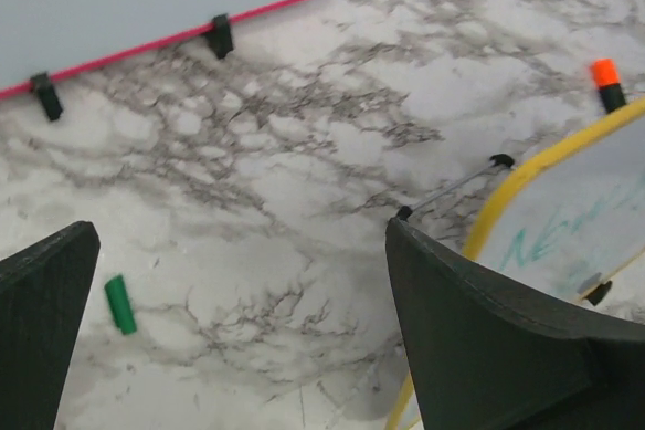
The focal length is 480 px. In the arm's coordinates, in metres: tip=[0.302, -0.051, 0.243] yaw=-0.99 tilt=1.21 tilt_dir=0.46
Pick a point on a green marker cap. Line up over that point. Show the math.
Green marker cap: at (116, 296)
Spot straight below the gripper: (154, 288)
Gap right in the image ≈ -0.027 m
Gap up in the image ≈ -0.007 m
Image right, in the arm's axes = (cos(yaw), sin(yaw)) = (cos(-0.99), sin(-0.99)) = (0.549, -0.836)
Image up, in the arm's axes = (-sin(yaw), cos(yaw)) = (0.836, 0.549)
Move = gap right * image right + gap up * image up = -0.027 * (0.549, -0.836) + (-0.007) * (0.836, 0.549) = (-0.021, 0.019) m
Goal = tip + move = (0.302, -0.051) + (-0.021, 0.019) = (0.281, -0.032) m
Distance to move = sqrt((-0.021)^2 + 0.019^2) = 0.028 m
Already lined up (within 0.02 m)? 0.028 >= 0.02, so no
